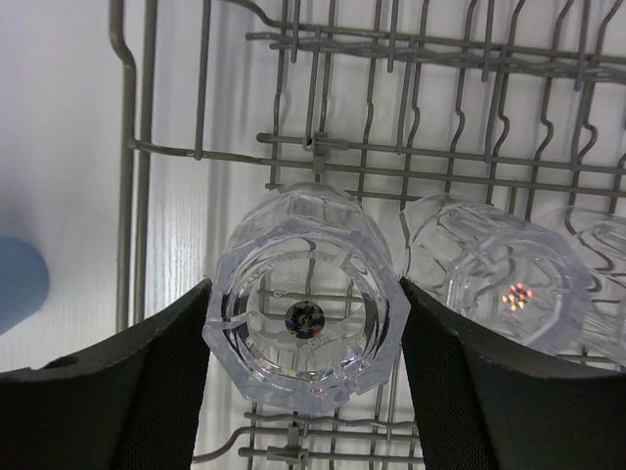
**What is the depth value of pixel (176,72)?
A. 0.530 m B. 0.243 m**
B.

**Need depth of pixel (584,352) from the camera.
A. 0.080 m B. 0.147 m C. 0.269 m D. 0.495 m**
C.

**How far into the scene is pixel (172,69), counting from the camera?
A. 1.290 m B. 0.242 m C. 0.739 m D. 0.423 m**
B.

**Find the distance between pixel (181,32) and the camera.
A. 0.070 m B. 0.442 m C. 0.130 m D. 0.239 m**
D.

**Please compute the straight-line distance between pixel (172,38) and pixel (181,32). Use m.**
0.007 m

